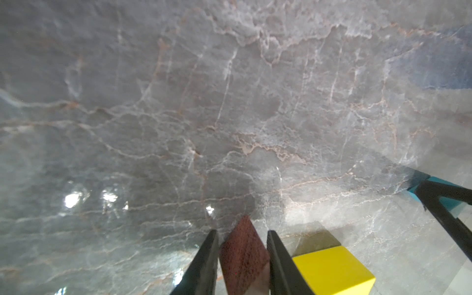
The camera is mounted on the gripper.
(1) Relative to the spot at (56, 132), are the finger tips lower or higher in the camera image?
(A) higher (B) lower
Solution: B
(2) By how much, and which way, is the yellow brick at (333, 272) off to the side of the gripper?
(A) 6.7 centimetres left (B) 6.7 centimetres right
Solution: B
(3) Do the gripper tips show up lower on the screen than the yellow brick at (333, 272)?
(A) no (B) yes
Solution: A
